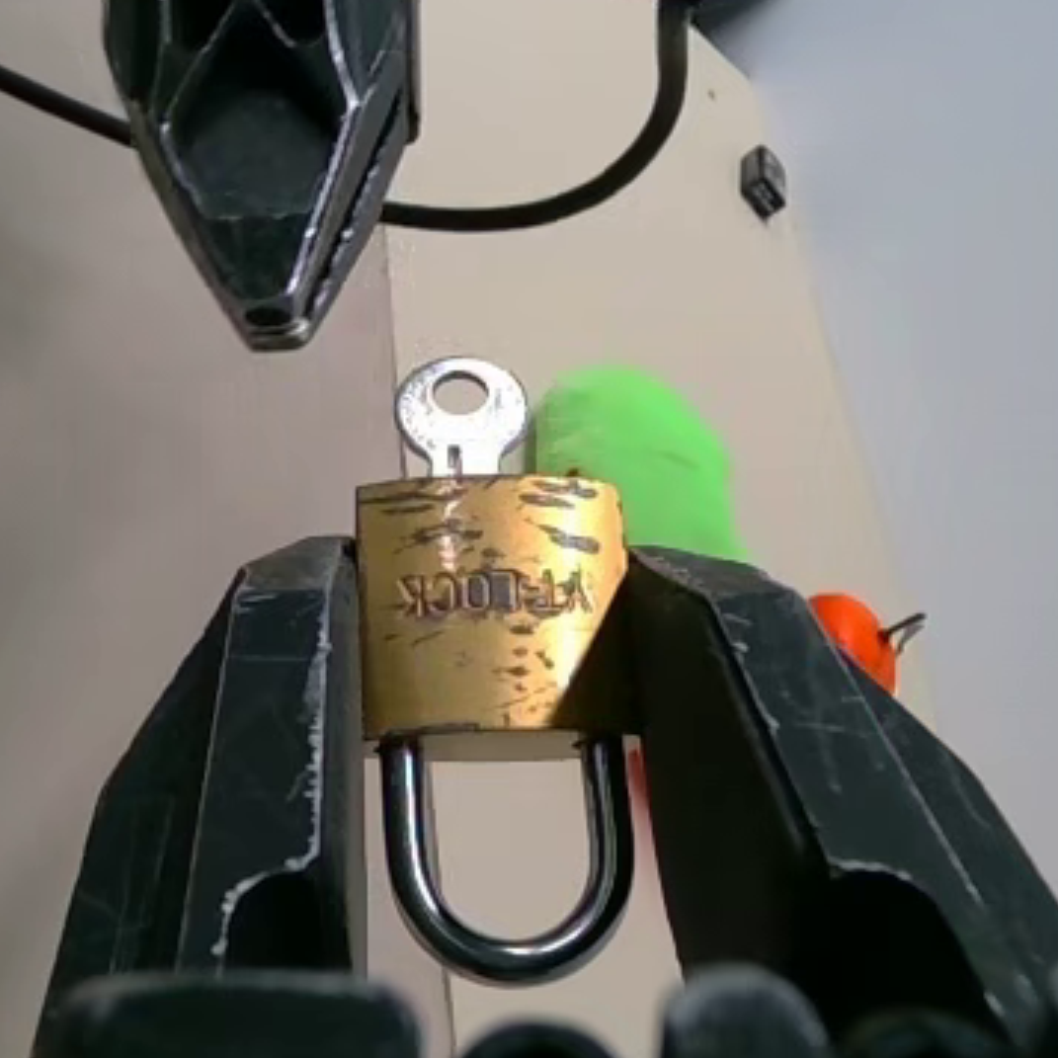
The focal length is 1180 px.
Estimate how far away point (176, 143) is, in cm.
10.7
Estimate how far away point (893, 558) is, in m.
0.67
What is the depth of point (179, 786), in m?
0.07
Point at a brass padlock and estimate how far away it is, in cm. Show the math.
Position in the image: (490, 570)
Endpoints: (489, 365), (496, 981)
Size in pixels = √((496 - 489)² + (981 - 365)²) = 616 px
Actual size ≈ 5.5 cm
Distance = focal length × actual size / size in pixels = 1180 × 5.5 / 616 = 10.5 cm
